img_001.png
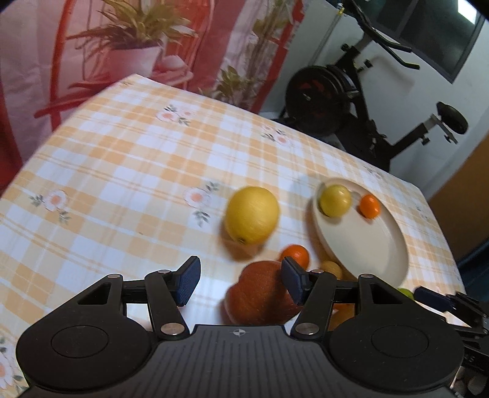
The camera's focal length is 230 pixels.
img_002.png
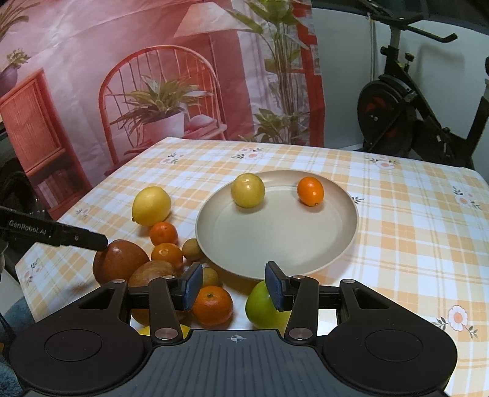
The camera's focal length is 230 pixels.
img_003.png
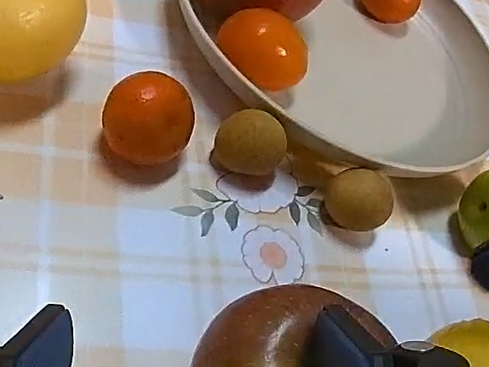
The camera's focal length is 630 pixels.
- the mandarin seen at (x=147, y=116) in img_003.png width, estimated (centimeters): 4
